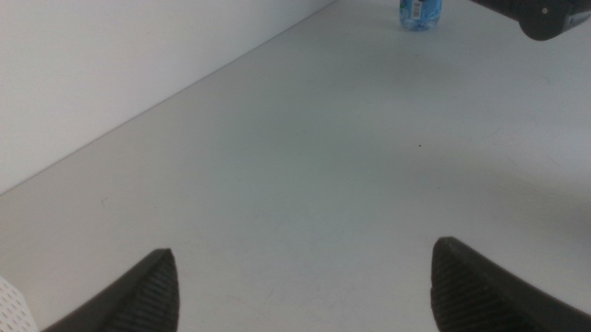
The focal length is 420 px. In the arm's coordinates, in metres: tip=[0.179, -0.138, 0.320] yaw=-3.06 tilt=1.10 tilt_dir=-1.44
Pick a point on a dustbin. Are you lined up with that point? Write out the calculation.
Dustbin: pixel (9, 312)
Spot straight below the gripper: below the picture
Offset right in the picture ≈ -0.325 m
Offset up in the picture ≈ 0.121 m
Picture right, in the arm's axes = (cos(yaw), sin(yaw)) = (cos(-3.06), sin(-3.06)) = (-0.997, -0.082)
Picture up, in the arm's axes = (-sin(yaw), cos(yaw)) = (0.082, -0.997)
Move = offset right × picture right + offset up × picture up = -0.325 × (-0.997, -0.082) + 0.121 × (0.082, -0.997) = (0.334, -0.094) m
Target = tip + move = (0.179, -0.138) + (0.334, -0.094) = (0.513, -0.232) m
Distance to move = √(0.334² + (-0.094)²) = 0.347 m
Lined up (within 0.02 m)? 0.347 ≥ 0.02, so no
